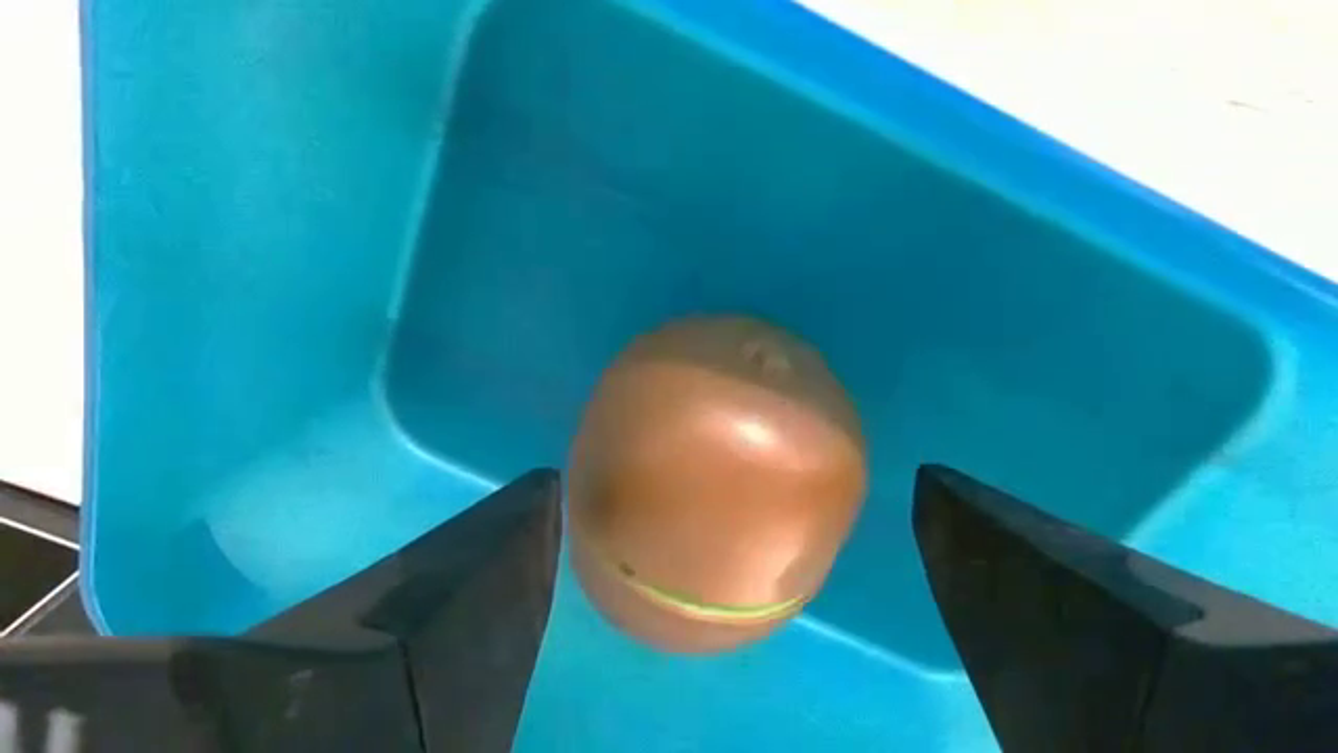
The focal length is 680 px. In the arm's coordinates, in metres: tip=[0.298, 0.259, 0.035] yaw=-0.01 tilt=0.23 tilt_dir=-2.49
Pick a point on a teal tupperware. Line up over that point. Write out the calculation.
Teal tupperware: at (272, 249)
Where the gripper would land: (766, 380)
Offset right in the picture ~ -0.074 m
Offset up in the picture ~ 0.036 m
Picture right, in the arm's axes = (cos(yaw), sin(yaw)) = (cos(-0.01), sin(-0.01)) = (1.000, -0.010)
Picture up, in the arm's axes = (-sin(yaw), cos(yaw)) = (0.010, 1.000)
Move = offset right * picture right + offset up * picture up = -0.074 * (1.000, -0.010) + 0.036 * (0.010, 1.000) = (-0.074, 0.037) m
Goal = tip + move = (0.298, 0.259) + (-0.074, 0.037) = (0.224, 0.296) m
Distance to move = sqrt((-0.074)**2 + 0.037**2) = 0.083 m
Lined up to begin with (within 0.02 m)? 0.083 >= 0.02, so no
